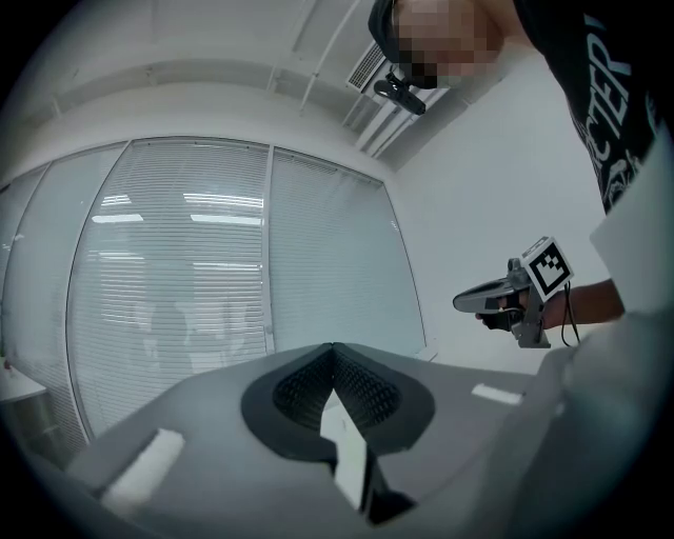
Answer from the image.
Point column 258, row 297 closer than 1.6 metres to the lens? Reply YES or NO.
YES
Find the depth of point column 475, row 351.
roughly 0.839 metres
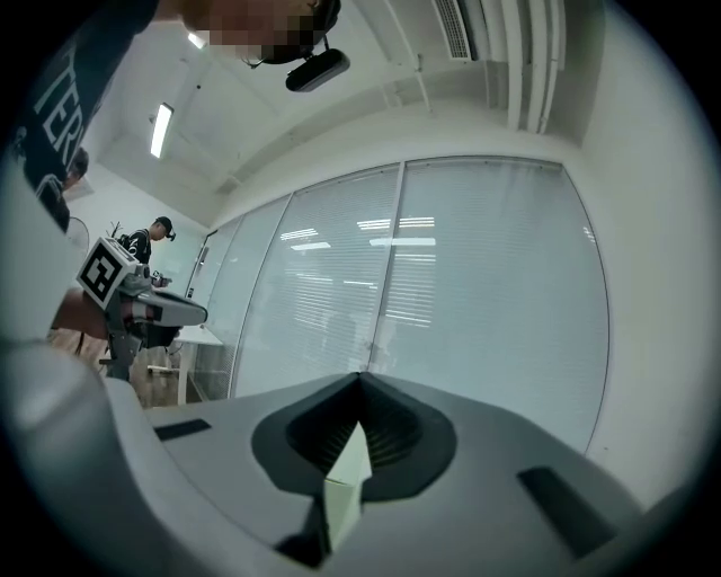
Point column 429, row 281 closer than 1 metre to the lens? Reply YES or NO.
YES
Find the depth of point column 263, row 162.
roughly 2.388 metres
